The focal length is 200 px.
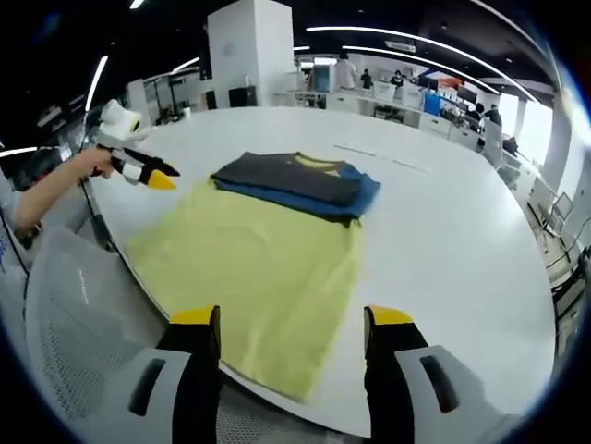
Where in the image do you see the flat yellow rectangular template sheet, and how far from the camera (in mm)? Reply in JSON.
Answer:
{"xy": [249, 268], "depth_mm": 236}

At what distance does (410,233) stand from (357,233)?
0.10m

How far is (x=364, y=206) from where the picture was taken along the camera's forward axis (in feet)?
0.99

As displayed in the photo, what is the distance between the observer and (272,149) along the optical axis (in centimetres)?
53.3

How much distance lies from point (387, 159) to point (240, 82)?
290.0 centimetres

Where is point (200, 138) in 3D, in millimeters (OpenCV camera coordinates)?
(-386, -358, 711)

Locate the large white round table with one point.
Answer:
[462,250]

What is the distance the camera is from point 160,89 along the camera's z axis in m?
3.82

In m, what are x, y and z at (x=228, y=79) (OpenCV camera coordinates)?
(-1.007, -2.283, 2.374)

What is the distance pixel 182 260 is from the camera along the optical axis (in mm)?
246

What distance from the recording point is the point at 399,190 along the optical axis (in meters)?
0.36

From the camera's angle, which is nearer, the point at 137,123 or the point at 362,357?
the point at 362,357

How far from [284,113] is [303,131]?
1.278 ft

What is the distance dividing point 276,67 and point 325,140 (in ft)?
9.13

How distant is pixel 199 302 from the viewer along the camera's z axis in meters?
0.20

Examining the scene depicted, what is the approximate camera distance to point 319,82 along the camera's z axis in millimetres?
1948

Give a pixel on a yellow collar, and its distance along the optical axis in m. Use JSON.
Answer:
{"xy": [316, 162], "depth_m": 0.448}

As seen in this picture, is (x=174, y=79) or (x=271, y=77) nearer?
(x=271, y=77)

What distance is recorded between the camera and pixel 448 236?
0.842 ft

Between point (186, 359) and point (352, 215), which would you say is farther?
point (352, 215)
